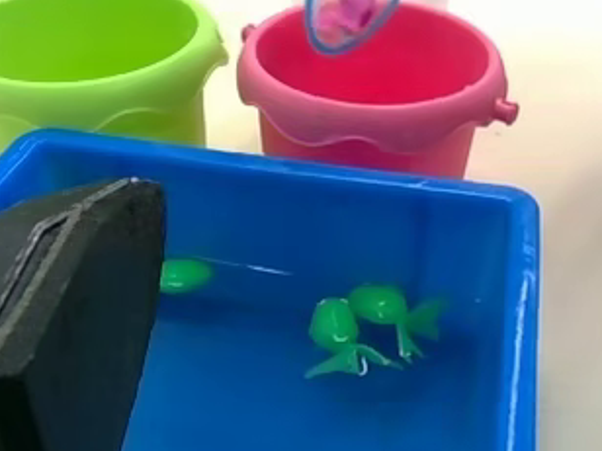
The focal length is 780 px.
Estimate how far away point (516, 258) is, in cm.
23.0
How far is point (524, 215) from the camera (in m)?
0.247
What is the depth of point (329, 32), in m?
0.331
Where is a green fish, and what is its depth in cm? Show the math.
Position in the image: (376, 303)
Opposite edges: (374, 285), (433, 339)
Span in pixels = √((433 - 374)² + (339 - 285)²) = 80 px
Real span ≈ 3.0 cm
Distance = focal length · real span / span in pixels = 780 · 3.0 / 80 = 29.2 cm
